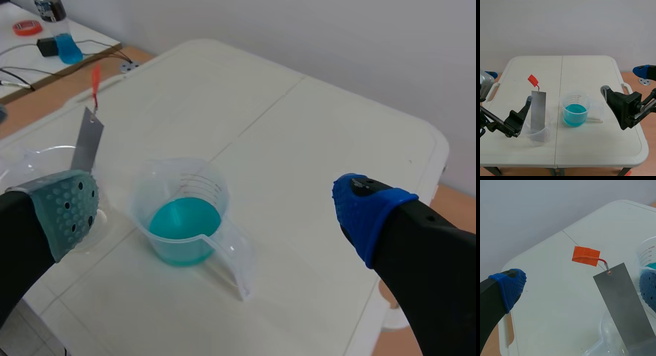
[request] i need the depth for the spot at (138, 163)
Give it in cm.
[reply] That's 40.9 centimeters.
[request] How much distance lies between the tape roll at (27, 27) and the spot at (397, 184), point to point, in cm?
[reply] Straight line: 131.7 centimeters.
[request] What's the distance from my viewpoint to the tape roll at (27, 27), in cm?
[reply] Maybe 104.9 centimeters.
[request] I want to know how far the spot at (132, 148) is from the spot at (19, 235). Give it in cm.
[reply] Looks like 36.7 centimeters.
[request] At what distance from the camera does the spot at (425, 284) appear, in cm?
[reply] Depth: 7.3 centimeters.
